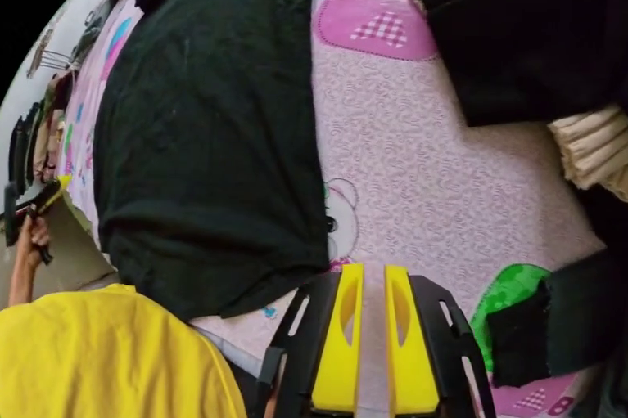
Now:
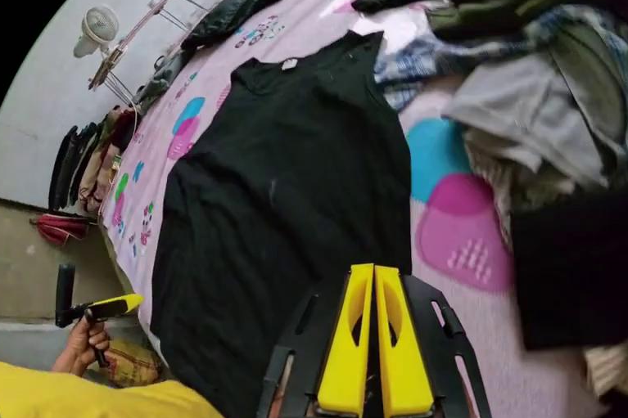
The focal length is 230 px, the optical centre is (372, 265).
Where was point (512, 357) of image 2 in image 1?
[450, 137]
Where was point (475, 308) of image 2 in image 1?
[389, 78]
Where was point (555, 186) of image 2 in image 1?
out of view
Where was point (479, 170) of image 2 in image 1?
out of view
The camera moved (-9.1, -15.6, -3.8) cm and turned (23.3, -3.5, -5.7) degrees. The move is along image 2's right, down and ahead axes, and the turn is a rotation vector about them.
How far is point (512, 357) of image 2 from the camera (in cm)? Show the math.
Match in image 1: (450, 137)
Lens distortion: too large to triangulate
Estimated depth: about 26.8 cm
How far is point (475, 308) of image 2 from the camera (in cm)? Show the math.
Match in image 1: (389, 78)
Lens distortion: too large to triangulate
Estimated depth: about 28.8 cm
